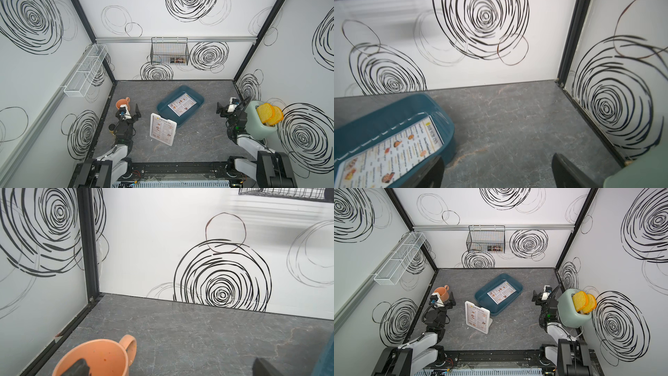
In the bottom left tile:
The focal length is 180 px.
Q: In the camera on the hand, the orange mug at pixel 110,365 is how much up or down from the gripper center line? I need it in m. A rough figure will do.
A: 0.16 meters down
Q: The orange mug at pixel 110,365, relative to the gripper: left side or right side?
A: Left
Q: How far must the end effector move forward until its tips are level with the orange mug at pixel 110,365? I need it in m. A rough figure will do.
A: 0.11 meters
